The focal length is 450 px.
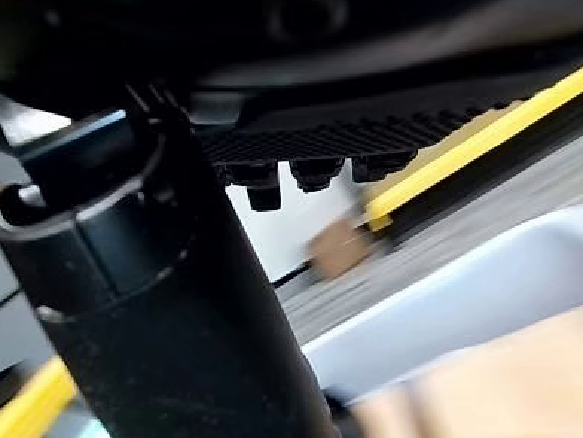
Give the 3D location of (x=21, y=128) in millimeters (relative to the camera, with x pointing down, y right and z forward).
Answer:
(-11, -32, 54)

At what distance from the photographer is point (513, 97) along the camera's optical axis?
7.1 cm

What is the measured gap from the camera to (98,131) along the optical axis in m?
0.054

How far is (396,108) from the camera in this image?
0.226 feet

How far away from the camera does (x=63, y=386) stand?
65.5 centimetres

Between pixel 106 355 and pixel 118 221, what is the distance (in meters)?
0.019

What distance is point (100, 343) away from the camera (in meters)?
0.056

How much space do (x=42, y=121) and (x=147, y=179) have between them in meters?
0.014

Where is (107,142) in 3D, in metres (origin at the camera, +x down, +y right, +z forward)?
(-0.009, -0.022, 0.054)

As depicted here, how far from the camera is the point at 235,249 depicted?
0.065m

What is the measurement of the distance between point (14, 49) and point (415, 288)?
1.461ft

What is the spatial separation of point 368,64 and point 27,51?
41 mm

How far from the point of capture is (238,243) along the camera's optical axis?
66 millimetres

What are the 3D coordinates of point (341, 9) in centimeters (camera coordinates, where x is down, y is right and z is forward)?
(-2.4, 0.6, 5.6)

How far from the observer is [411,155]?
92 mm

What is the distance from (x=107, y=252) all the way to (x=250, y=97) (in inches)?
1.08

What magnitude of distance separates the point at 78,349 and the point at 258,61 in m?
0.044

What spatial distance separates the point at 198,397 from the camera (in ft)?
0.197
